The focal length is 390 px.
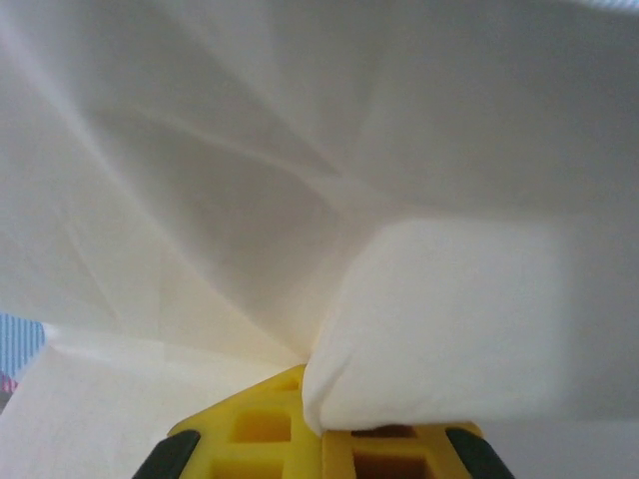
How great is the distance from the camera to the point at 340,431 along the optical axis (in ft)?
0.206

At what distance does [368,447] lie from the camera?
59mm

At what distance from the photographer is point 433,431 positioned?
62 millimetres

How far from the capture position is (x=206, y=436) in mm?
62

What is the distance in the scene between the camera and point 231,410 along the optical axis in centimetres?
7.0

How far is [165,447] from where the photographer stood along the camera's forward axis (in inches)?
2.36

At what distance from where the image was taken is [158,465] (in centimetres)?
5.5

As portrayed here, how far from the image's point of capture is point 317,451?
58mm

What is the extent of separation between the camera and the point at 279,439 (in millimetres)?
71

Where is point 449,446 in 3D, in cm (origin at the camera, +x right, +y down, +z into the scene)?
(2.0, 3.1, 5.8)
